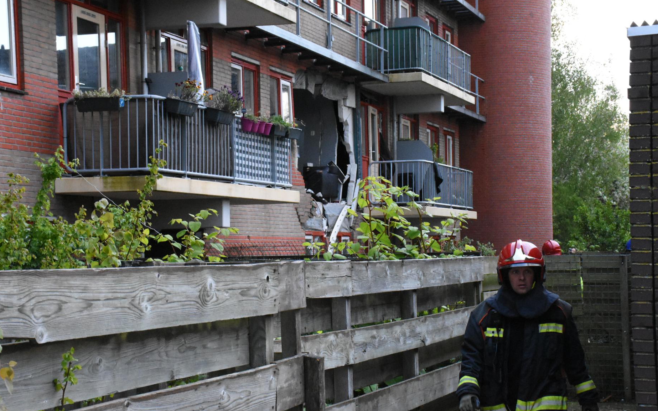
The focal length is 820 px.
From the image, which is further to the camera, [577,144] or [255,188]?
[577,144]

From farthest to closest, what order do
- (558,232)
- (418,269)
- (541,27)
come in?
(558,232) → (541,27) → (418,269)

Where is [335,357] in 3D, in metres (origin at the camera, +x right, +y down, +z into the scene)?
(0.04, 1.00, 5.39)

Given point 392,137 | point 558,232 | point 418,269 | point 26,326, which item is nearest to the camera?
point 26,326

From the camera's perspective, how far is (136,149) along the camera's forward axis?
11.2m

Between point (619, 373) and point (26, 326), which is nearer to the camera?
point (26, 326)

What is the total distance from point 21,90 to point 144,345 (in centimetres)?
807

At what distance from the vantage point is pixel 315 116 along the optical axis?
20.3 metres

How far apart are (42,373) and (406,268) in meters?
4.20

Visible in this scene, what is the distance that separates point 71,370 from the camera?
2.99 m

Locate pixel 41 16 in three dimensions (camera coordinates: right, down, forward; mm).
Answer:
(-3831, -2510, 10917)

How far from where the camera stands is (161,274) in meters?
3.49

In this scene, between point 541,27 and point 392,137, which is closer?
point 392,137

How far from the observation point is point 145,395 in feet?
10.9

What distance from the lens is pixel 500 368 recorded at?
204 inches

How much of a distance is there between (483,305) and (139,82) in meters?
8.75

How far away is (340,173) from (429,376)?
1262cm

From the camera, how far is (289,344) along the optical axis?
15.6ft

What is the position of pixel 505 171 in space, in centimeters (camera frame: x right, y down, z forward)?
(602, -117, 2791)

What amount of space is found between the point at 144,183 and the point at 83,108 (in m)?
1.32

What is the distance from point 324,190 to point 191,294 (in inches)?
594

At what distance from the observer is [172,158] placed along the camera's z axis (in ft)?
38.1

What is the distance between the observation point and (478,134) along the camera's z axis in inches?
1122
